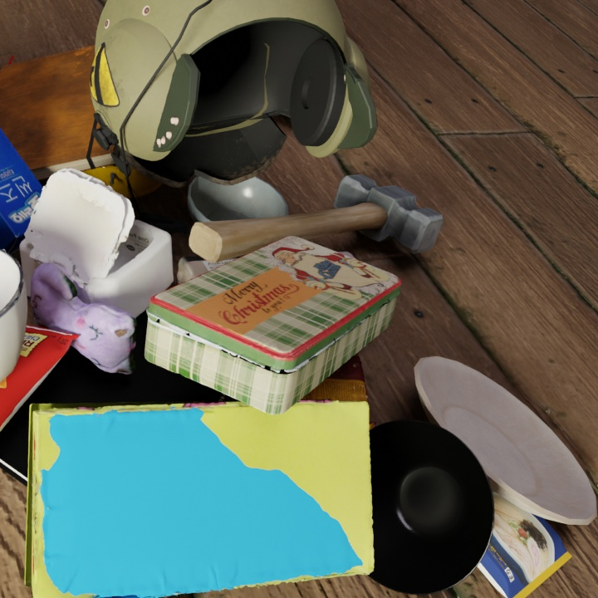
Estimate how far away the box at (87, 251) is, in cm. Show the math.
Opposite edges: (29, 221), (173, 277)
Physical size ~ 13.0 cm
Apparent size = sqrt((173 - 29)**2 + (277 - 221)**2) = 155 px
Focal length ~ 760 px
Depth = focal length * physical size / apparent size = 760 * 13.0 / 155 = 63.7 cm
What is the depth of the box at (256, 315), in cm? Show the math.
Opposite edges: (146, 311), (394, 311)
Physical size ~ 18.3 cm
Apparent size = 394 - 146 = 248 px
Depth = focal length * physical size / apparent size = 760 * 18.3 / 248 = 56.1 cm
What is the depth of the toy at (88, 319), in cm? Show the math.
Opposite edges: (30, 281), (131, 350)
Physical size ~ 9.6 cm
Apparent size = sqrt((131 - 30)**2 + (350 - 281)**2) = 122 px
Depth = focal length * physical size / apparent size = 760 * 9.6 / 122 = 59.8 cm
